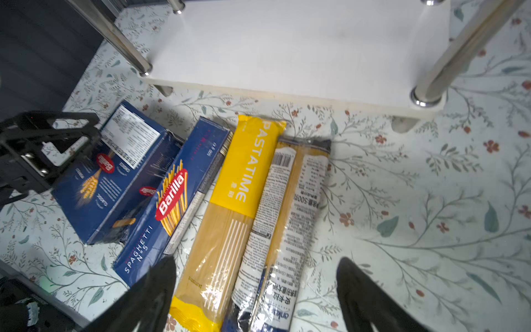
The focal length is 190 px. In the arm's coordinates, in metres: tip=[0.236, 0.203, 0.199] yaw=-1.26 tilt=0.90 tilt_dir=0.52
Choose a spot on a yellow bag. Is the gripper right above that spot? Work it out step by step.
Yellow bag: pixel (200, 302)
Spot straight below the gripper: (286, 254)
Gap right in the picture: about -0.117 m
Gap up in the picture: about -0.054 m
Picture right, in the arm's axes = (cos(yaw), sin(yaw)) = (cos(-1.26), sin(-1.26)) = (0.306, -0.952)
Picture up, in the arm's axes = (-sin(yaw), cos(yaw)) = (0.952, 0.306)
Move = gap right * picture right + gap up * picture up = -0.117 * (0.306, -0.952) + (-0.054) * (0.952, 0.306) = (-0.087, 0.095) m
New position = tip + move = (0.236, 0.203) + (-0.087, 0.095) = (0.149, 0.298) m
Length of the move = sqrt((-0.087)^2 + 0.095^2) = 0.129 m
Lined up (within 0.02 m)? 0.129 >= 0.02, so no
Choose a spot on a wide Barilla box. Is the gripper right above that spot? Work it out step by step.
Wide Barilla box: pixel (107, 186)
Spot straight below the gripper: (286, 254)
Gap right in the picture: about -0.264 m
Gap up in the picture: about 0.093 m
Picture right, in the arm's axes = (cos(yaw), sin(yaw)) = (cos(-1.26), sin(-1.26)) = (0.306, -0.952)
Picture up, in the arm's axes = (-sin(yaw), cos(yaw)) = (0.952, 0.306)
Move = gap right * picture right + gap up * picture up = -0.264 * (0.306, -0.952) + 0.093 * (0.952, 0.306) = (0.008, 0.280) m
New position = tip + move = (0.236, 0.203) + (0.008, 0.280) = (0.244, 0.483) m
Length of the move = sqrt(0.008^2 + 0.280^2) = 0.280 m
Lined up (within 0.02 m)? 0.280 >= 0.02, so no
